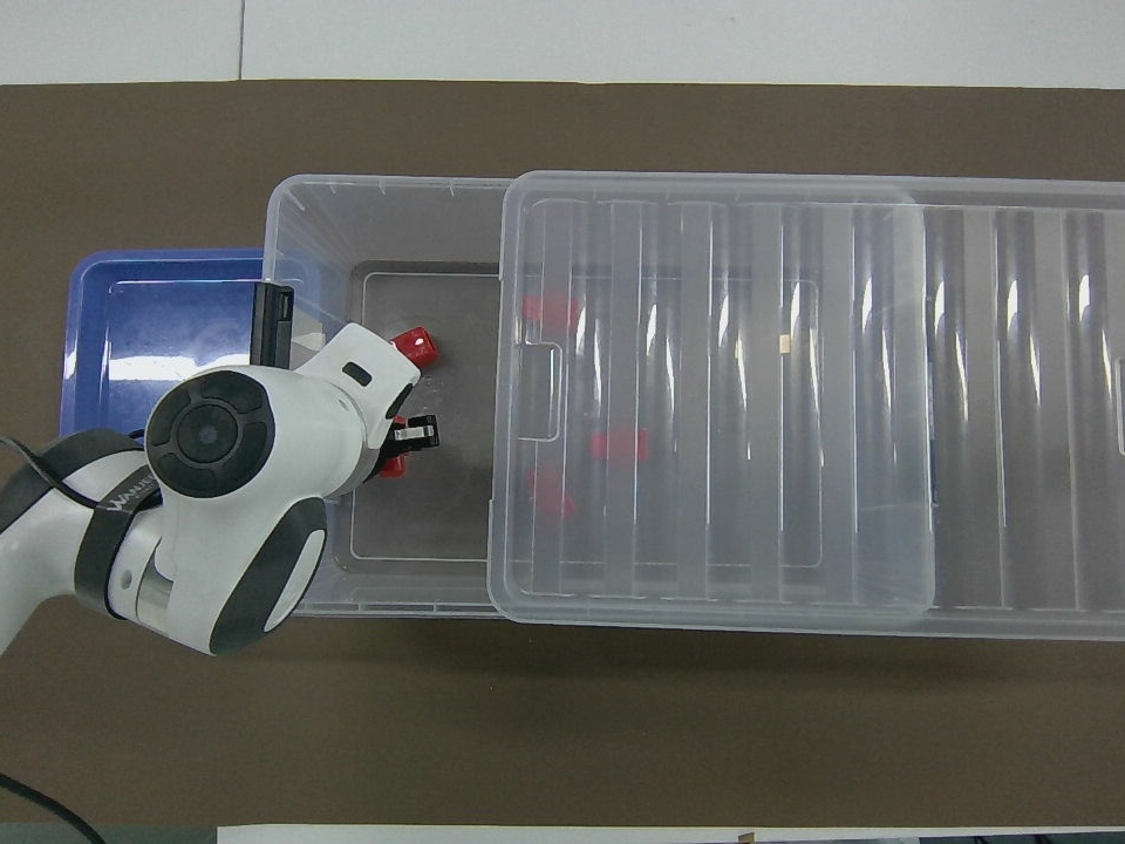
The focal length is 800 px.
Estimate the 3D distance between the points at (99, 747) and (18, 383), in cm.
39.1
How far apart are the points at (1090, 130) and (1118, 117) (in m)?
0.04
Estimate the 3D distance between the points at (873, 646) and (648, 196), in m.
0.51
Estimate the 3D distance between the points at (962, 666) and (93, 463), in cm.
80.1
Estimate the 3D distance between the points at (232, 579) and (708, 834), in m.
0.58
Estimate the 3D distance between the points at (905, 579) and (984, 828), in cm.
34.9
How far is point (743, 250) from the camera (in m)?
0.69
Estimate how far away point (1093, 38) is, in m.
0.91
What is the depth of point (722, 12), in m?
0.91
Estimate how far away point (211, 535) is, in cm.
44.3
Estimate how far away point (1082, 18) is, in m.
0.91
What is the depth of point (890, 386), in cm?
67.7
